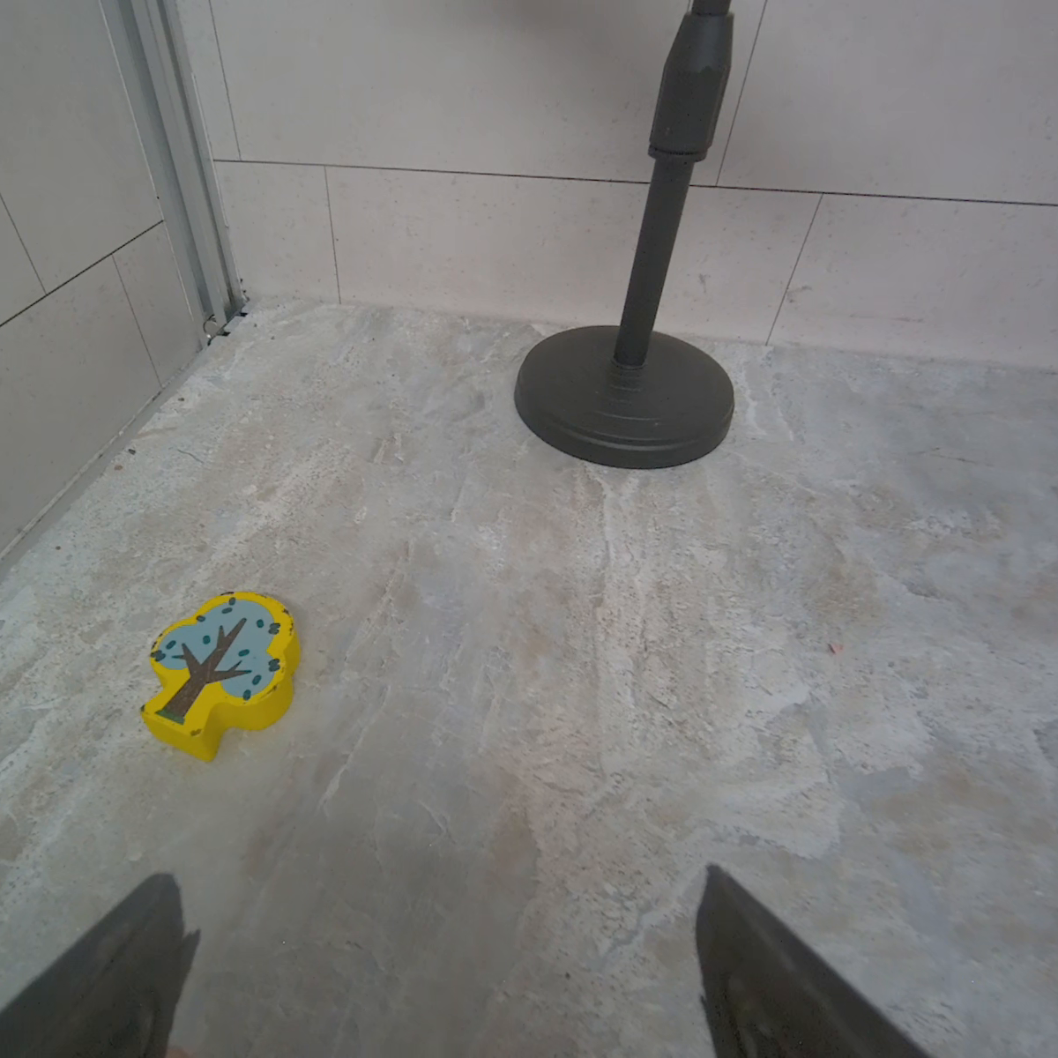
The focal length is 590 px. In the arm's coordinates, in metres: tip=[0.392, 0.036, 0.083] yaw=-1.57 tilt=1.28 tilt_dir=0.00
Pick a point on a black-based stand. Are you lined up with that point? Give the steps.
Black-based stand: pixel (626, 398)
Going straight down, the gripper lands at: (444, 1003)
Error right in the image ≈ 0.095 m
Error up in the image ≈ 0.234 m
Image right, in the arm's axes = (cos(yaw), sin(yaw)) = (cos(-1.57), sin(-1.57)) = (0.001, -1.000)
Image up, in the arm's axes = (-sin(yaw), cos(yaw)) = (1.000, 0.001)
Move = error right × image right + error up × image up = 0.095 × (0.001, -1.000) + 0.234 × (1.000, 0.001) = (0.234, -0.095) m
Target = tip + move = (0.392, 0.036) + (0.234, -0.095) = (0.626, -0.059) m
Length of the move = √(0.234² + (-0.095)²) = 0.253 m
Lined up (within 0.02 m)? 0.253 ≥ 0.02, so no
